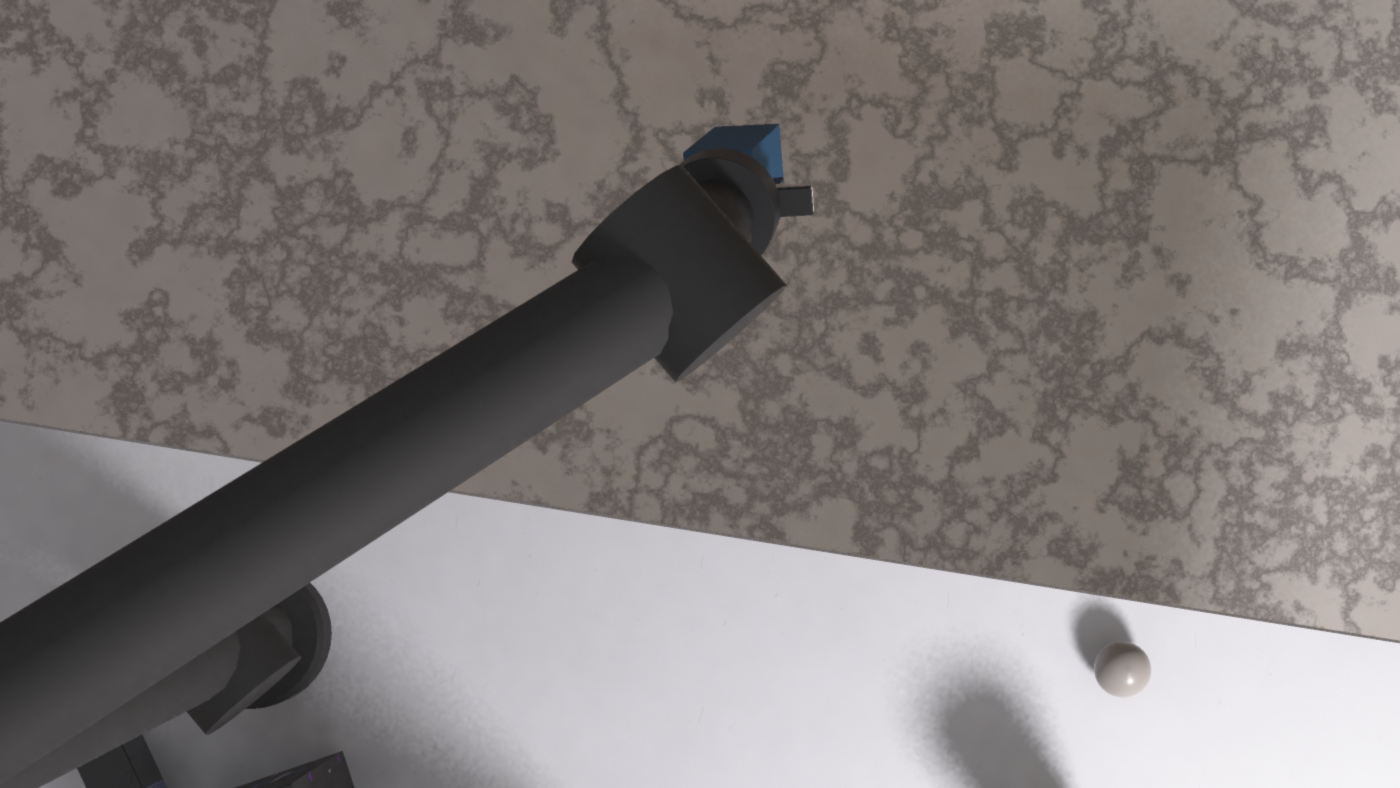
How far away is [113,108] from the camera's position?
6.965ft

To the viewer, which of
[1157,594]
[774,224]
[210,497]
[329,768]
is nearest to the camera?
[210,497]

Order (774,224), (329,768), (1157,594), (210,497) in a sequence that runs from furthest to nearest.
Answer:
(1157,594)
(329,768)
(774,224)
(210,497)

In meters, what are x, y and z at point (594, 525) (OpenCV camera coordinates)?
(-0.076, 0.095, 1.340)

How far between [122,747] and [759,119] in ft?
3.648

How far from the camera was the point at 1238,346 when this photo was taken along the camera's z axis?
2102mm

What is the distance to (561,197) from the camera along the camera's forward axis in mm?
2115

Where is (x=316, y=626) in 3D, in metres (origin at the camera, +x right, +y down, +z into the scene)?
(-0.269, 0.163, 1.301)

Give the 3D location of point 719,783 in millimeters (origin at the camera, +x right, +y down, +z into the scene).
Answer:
(14, 279, 1327)

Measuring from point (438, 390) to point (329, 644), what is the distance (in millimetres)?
501

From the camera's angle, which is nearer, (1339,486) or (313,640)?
(313,640)

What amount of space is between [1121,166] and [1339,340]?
0.315 meters

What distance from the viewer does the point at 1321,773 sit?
4.354 ft

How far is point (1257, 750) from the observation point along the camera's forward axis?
4.358 feet

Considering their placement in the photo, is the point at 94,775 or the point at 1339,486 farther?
the point at 1339,486

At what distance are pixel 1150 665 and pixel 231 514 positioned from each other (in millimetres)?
723

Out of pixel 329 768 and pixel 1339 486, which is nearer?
pixel 329 768

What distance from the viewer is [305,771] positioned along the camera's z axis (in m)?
1.234

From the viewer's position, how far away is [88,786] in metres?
1.279

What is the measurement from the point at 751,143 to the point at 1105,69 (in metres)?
1.087

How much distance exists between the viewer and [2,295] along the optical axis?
2.108m

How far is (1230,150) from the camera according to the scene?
2.118 metres

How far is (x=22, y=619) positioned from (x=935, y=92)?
1.508 m
